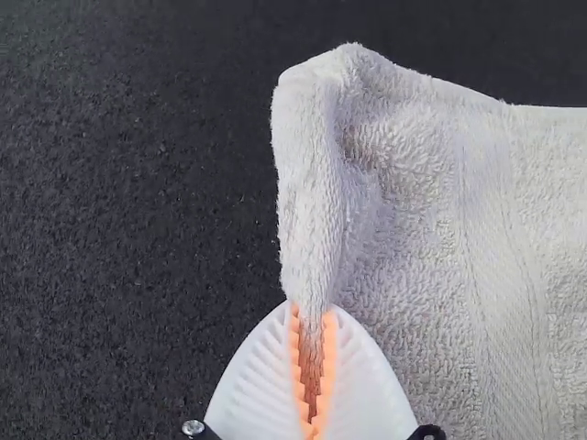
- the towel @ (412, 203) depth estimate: 14.4 cm.
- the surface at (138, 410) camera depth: 13.7 cm.
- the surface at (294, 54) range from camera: 18.3 cm.
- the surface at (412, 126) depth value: 14.9 cm.
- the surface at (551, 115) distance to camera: 16.3 cm.
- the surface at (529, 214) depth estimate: 14.3 cm.
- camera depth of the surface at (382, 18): 19.1 cm.
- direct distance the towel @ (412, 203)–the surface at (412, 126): 2.4 cm.
